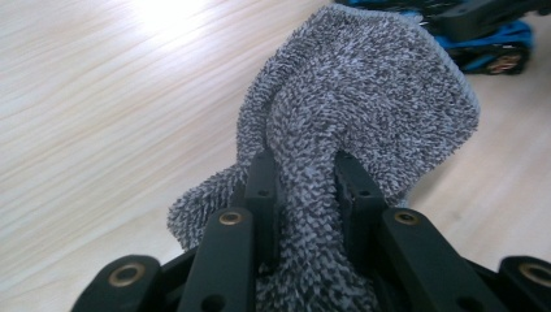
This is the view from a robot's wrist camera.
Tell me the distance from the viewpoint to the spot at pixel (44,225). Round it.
I'd estimate 6 in.
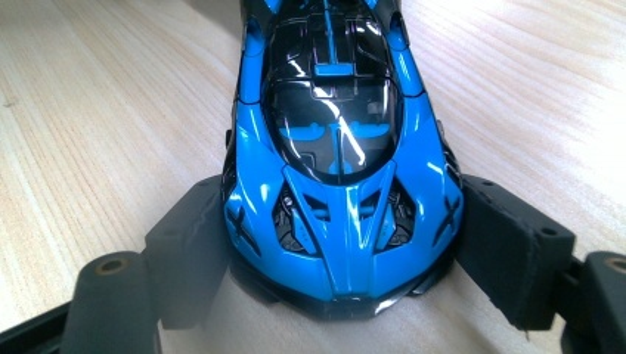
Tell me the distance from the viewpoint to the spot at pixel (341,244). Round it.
I'd estimate 3 in.
